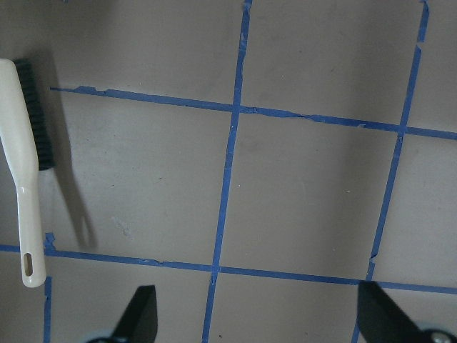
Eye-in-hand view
Query: Looking through the gripper camera, what's the vertical distance between the gripper's aim line and the brush at (26, 163)? In centimetres, please. Tell me briefly.
Result: Go 3.9 cm up.
Query: Suppose you drive the end effector forward by 50 cm. Would you still come up short of the brush at (26, 163)?
Result: No.
Query: Please say if the brush at (26, 163) is on the left or right of the tool. Tell me briefly.
Result: The answer is left.
